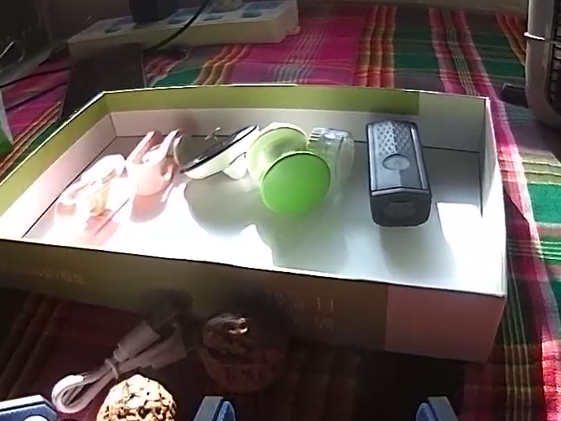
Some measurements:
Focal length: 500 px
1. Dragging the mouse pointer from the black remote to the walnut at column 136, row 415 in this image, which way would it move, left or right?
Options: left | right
left
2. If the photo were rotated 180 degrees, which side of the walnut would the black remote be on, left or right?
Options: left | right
left
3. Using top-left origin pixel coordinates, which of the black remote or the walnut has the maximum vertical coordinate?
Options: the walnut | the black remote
the walnut
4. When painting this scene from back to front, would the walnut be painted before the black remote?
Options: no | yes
no
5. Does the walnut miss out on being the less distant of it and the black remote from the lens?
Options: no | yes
no
